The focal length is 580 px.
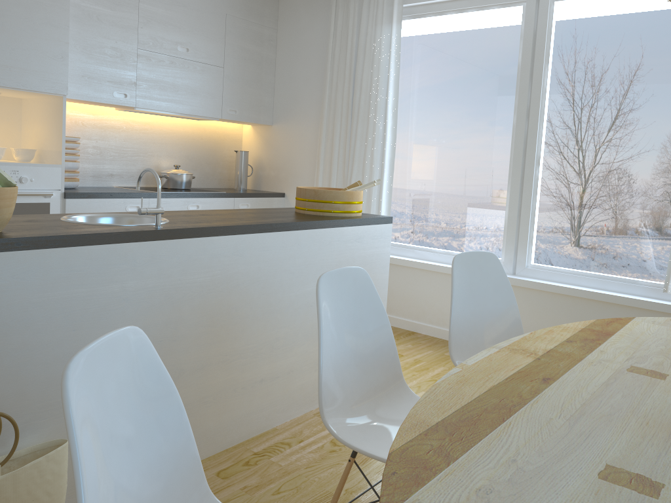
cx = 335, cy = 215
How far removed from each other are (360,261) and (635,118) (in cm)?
193

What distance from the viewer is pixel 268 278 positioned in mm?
2542

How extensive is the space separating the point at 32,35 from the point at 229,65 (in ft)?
5.58

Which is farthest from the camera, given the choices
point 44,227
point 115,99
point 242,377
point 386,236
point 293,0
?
point 293,0

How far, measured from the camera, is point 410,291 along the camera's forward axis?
4425mm

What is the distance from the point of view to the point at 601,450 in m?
1.06

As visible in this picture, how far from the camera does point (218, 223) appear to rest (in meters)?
2.41

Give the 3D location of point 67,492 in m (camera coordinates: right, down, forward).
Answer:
(-0.88, 0.91, 1.90)

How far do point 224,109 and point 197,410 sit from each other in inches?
120

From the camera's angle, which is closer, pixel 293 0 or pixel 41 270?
pixel 41 270

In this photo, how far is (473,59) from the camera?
4159mm

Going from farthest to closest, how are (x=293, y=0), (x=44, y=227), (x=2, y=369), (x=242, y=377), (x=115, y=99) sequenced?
(x=293, y=0), (x=115, y=99), (x=242, y=377), (x=44, y=227), (x=2, y=369)

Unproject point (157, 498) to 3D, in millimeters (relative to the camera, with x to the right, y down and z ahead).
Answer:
(-328, 523, 1070)

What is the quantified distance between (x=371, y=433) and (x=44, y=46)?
9.92 feet

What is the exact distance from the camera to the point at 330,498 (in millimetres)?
2126

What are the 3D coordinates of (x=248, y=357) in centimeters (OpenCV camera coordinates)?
(-37, 62, 249)

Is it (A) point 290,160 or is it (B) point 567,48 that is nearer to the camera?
(B) point 567,48

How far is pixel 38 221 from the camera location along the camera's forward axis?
209cm

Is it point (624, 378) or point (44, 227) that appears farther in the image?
point (44, 227)

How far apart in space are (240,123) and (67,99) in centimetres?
165

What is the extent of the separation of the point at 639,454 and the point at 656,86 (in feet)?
9.87

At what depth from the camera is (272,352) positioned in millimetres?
2609

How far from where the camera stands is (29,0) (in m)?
3.35
